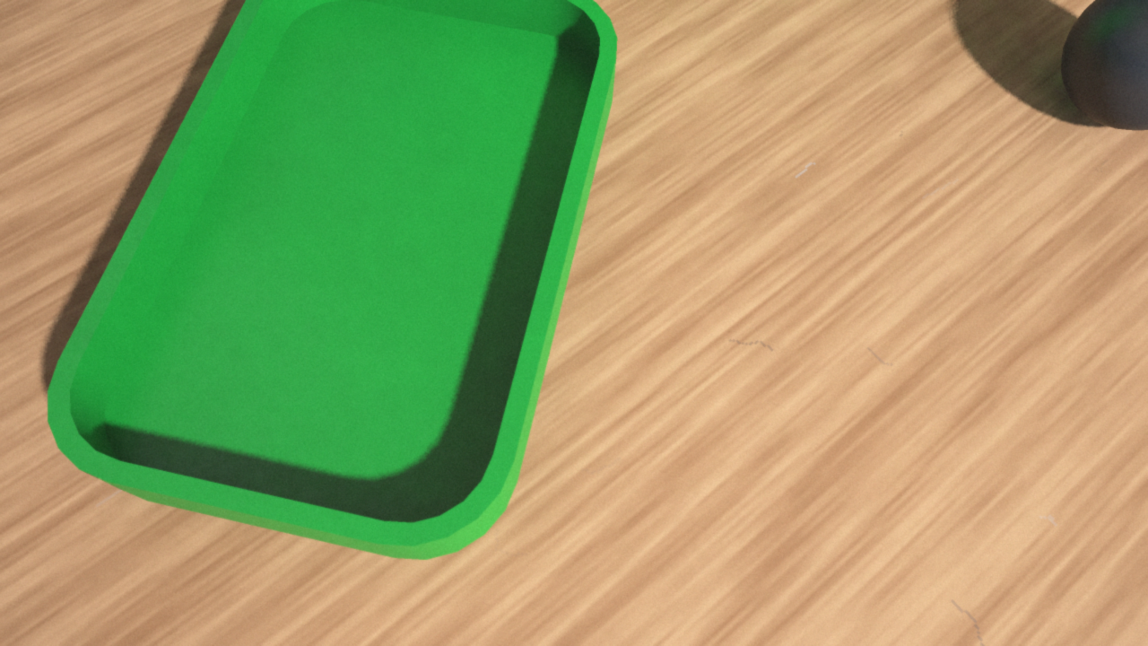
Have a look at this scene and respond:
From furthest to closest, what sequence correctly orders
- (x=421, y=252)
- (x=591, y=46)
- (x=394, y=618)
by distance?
(x=591, y=46) > (x=421, y=252) > (x=394, y=618)

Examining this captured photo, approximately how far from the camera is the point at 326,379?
0.208 meters

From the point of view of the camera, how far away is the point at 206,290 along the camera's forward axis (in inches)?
8.56

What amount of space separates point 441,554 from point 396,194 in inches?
3.96

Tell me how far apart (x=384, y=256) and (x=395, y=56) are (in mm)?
70

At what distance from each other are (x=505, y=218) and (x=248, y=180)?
74 millimetres

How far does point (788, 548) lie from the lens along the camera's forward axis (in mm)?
196

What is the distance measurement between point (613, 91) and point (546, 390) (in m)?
0.095

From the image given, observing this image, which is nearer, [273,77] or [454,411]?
[454,411]

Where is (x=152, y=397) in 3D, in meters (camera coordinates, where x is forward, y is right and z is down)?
(0.205, -0.105, 0.019)

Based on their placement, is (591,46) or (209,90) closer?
(209,90)

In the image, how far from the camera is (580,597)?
0.190 metres

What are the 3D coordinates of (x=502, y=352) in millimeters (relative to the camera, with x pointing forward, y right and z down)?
(212, -18, 8)

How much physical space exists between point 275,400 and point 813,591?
0.138 meters

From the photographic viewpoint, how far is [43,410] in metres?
0.206

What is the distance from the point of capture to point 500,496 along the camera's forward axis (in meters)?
0.183

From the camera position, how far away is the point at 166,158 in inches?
8.48

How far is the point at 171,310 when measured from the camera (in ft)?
0.705

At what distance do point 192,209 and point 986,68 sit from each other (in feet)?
0.795

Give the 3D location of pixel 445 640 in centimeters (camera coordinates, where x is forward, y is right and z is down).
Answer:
(18.6, -2.9, 7.2)

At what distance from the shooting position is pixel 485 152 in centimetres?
23.8

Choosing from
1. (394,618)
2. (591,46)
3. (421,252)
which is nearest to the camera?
(394,618)

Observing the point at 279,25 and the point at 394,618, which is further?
the point at 279,25
